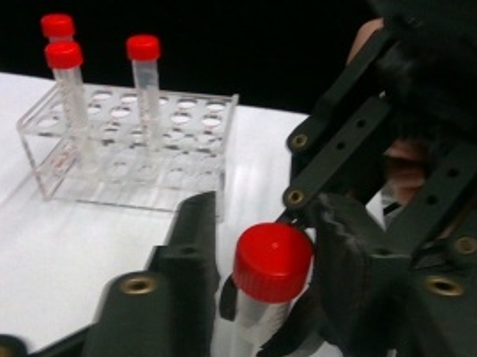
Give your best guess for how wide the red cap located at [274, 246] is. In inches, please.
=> 0.8 inches
